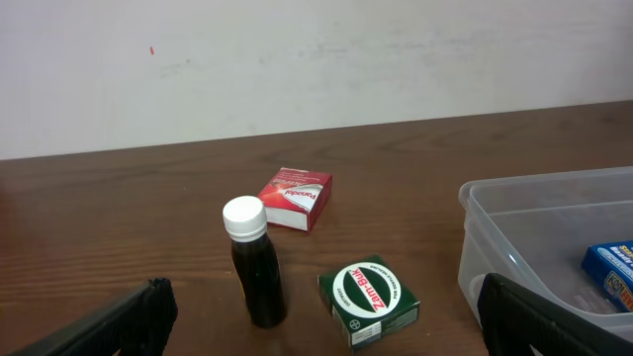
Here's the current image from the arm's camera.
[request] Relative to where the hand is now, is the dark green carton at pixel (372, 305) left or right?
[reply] right
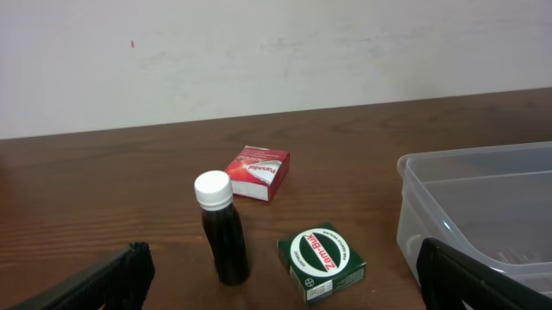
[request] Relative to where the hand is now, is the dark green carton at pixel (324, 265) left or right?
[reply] right
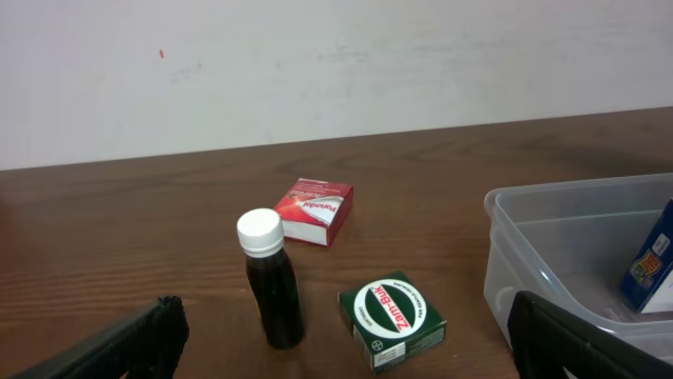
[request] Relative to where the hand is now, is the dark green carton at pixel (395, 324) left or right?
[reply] right
